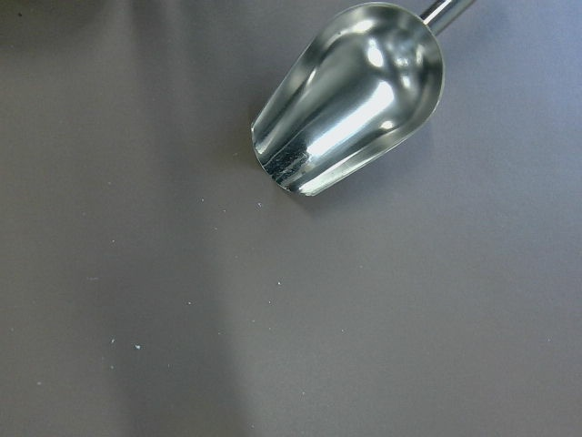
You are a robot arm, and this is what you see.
Quick one: depth of the spot at <506, 305>?
(a) 21cm
(b) 33cm
(c) 54cm
-> (b)
Quick one: depth of the scoop at pixel <350, 96>?
(a) 54cm
(b) 10cm
(c) 17cm
(d) 30cm
-> (d)
Quick one: depth of the spot at <113, 167>?
(a) 32cm
(b) 16cm
-> (a)
Quick one: depth of the spot at <365, 266>?
(a) 33cm
(b) 59cm
-> (a)
Quick one: depth of the spot at <271, 47>?
(a) 10cm
(b) 60cm
(c) 33cm
(d) 18cm
-> (c)
Quick one: depth of the spot at <510, 417>?
(a) 33cm
(b) 23cm
-> (a)
Depth of the spot at <446, 102> from the viewer?
(a) 14cm
(b) 52cm
(c) 21cm
(d) 33cm
-> (d)
